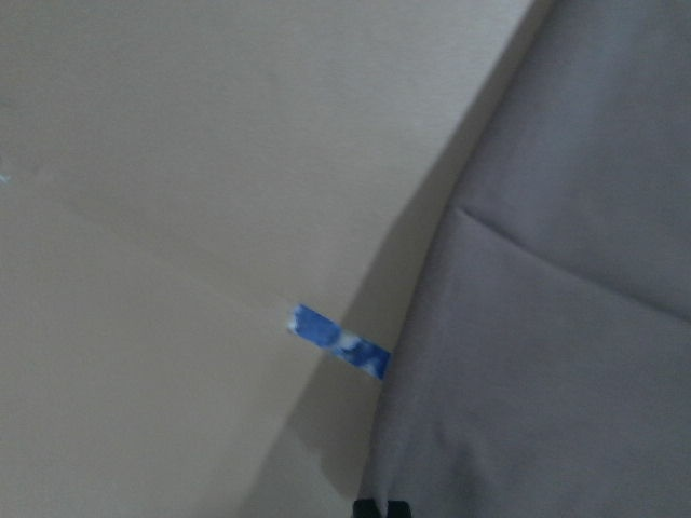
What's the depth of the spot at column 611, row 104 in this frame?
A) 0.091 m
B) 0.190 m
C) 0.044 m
B
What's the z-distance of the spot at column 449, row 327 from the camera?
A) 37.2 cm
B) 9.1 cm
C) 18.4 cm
C
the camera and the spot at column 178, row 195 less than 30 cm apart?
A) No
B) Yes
B
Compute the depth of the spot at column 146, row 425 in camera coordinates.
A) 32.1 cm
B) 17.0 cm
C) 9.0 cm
B
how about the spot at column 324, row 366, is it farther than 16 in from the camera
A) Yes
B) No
B
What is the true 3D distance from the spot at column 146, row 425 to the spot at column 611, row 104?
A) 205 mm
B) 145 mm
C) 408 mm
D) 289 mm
A
